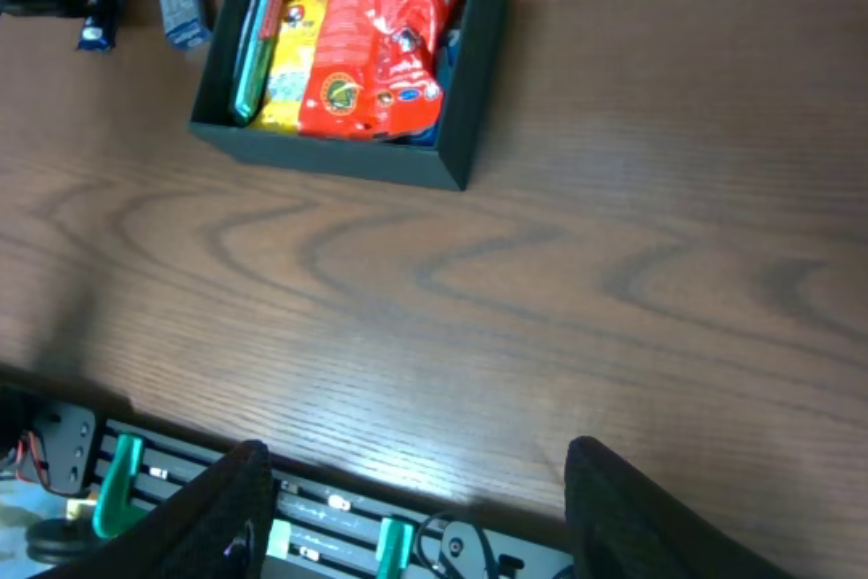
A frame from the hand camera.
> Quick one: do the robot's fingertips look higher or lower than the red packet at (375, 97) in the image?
lower
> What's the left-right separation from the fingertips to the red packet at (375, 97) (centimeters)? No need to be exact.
left by 3 centimeters
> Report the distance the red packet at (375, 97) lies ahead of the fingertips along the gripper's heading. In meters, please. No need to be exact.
0.30 meters
